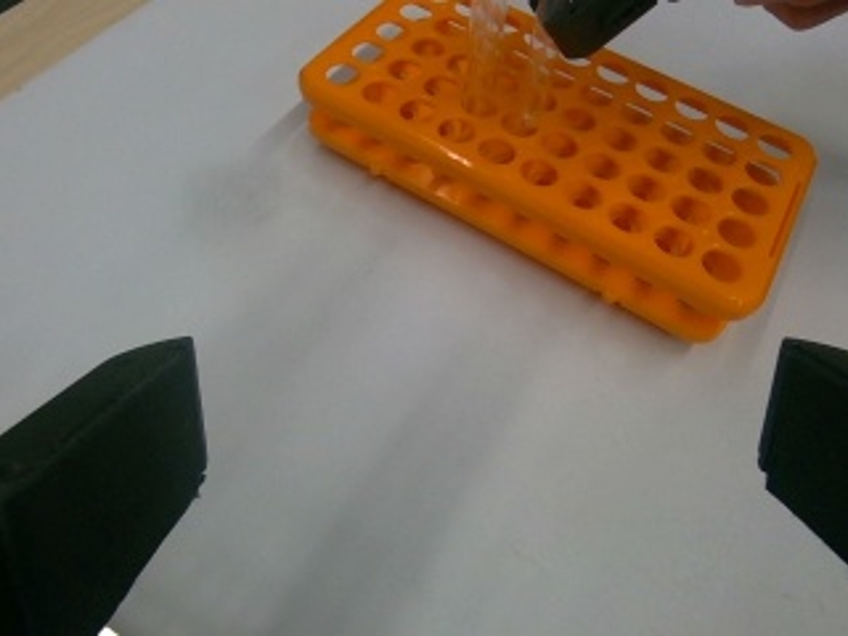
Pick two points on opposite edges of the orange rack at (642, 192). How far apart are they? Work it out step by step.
Actual span ≈ 24.0 cm
Edges: (327, 49), (780, 255)
Span in pixels = √((780 − 327)² + (255 − 49)²) = 498 px
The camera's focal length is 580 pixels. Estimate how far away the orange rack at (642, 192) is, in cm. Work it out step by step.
Depth = focal length × actual span / span in pixels = 580 × 24.0 / 498 = 28.0 cm
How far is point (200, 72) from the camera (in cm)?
35.1
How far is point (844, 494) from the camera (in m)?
0.074
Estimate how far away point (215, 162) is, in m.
0.317
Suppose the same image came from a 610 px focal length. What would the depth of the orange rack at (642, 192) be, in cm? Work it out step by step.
Depth = focal length × actual span / span in pixels = 610 × 24.0 / 498 = 29.4 cm
